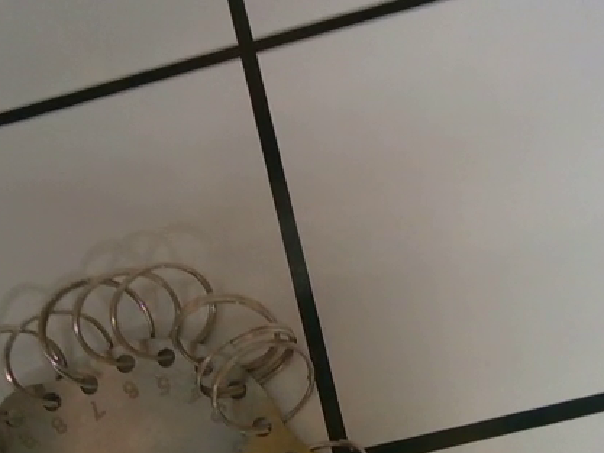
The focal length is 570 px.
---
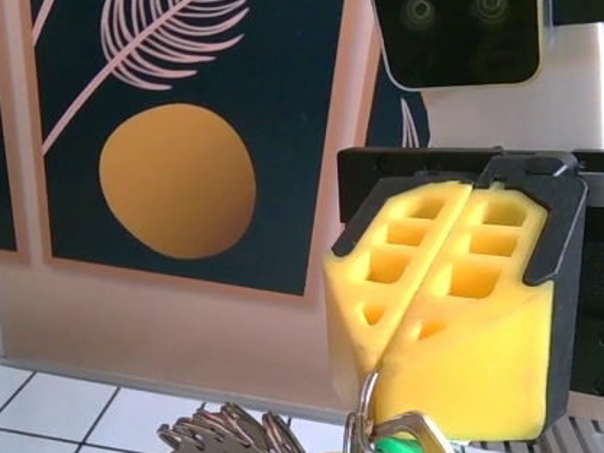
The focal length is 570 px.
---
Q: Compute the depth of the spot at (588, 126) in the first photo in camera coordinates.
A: 12.7cm.
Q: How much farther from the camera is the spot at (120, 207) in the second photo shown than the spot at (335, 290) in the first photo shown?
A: 54.3cm.
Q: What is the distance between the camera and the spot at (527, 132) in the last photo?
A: 16.0cm.
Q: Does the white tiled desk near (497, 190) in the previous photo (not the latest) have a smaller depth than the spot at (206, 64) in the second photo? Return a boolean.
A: True
